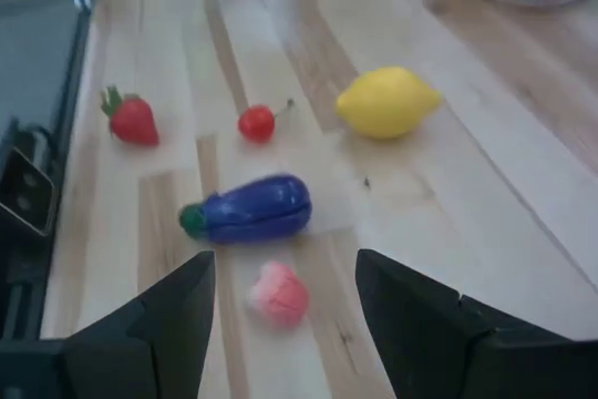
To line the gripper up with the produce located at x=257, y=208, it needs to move 8 millimeters to the left.
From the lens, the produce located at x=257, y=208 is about 186 millimeters away.
